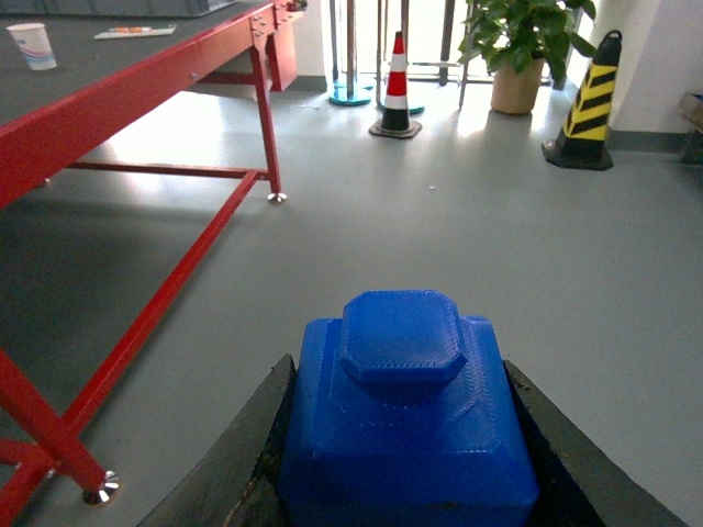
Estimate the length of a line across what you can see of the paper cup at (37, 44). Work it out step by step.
Actual size ≈ 6.2 cm
Edge pixels: (20, 50), (48, 41)
Size in the image = √((48 - 20)² + (50 - 41)²) = 29 px
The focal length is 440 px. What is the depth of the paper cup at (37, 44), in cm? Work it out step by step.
Depth = focal length × actual size / size in the image = 440 × 6.2 / 29 = 94.1 cm
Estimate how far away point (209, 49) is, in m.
1.296
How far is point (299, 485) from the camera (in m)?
0.070
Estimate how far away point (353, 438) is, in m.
0.069
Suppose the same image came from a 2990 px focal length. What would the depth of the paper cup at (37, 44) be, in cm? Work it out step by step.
Depth = focal length × actual size / size in the image = 2990 × 6.2 / 29 = 639.2 cm
